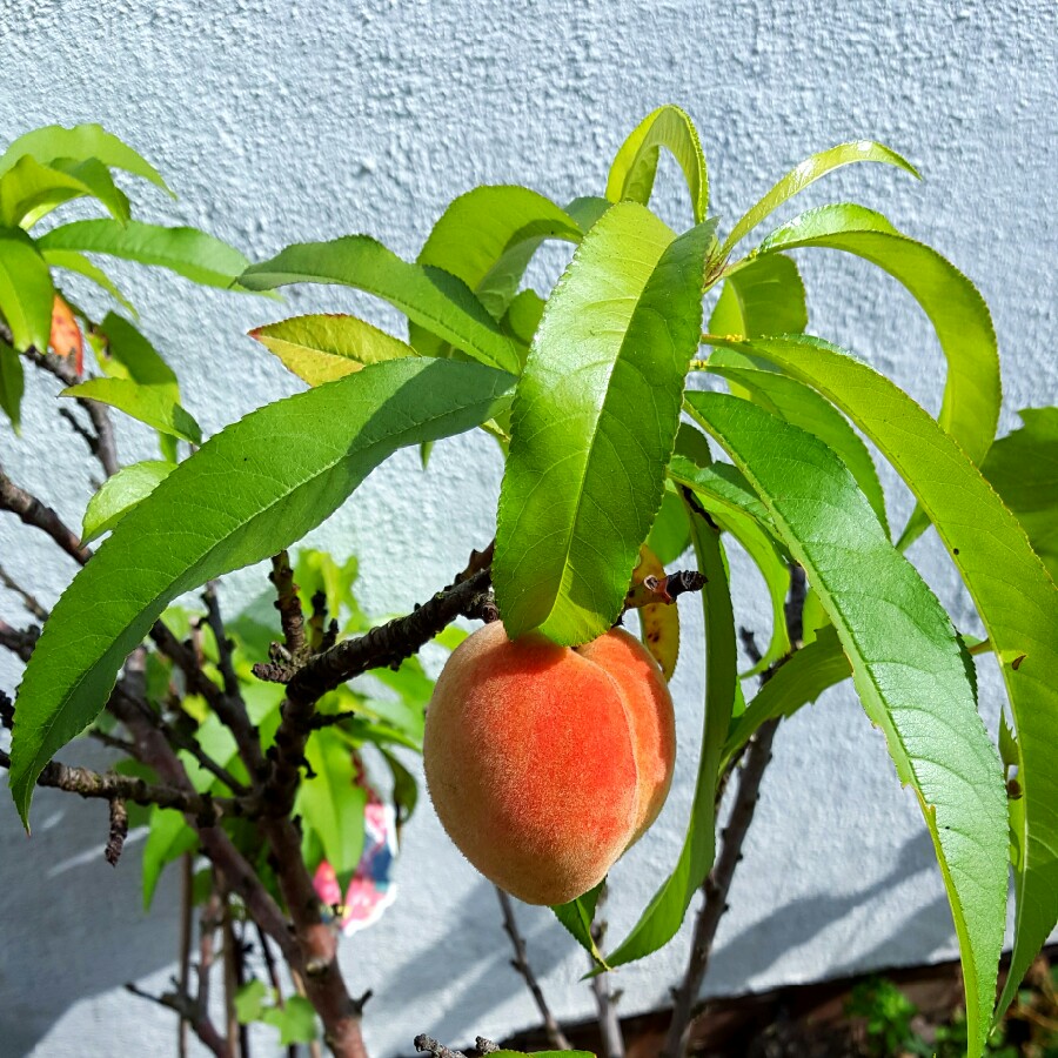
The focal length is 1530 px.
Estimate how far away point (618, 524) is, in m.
0.302
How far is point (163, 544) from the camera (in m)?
0.312
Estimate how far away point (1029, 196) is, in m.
0.605
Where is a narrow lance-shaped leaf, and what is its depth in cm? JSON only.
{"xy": [229, 526], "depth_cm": 31.6}
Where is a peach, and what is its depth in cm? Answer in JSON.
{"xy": [548, 757], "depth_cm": 32.7}
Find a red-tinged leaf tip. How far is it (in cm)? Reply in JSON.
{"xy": [66, 334], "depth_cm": 46.3}
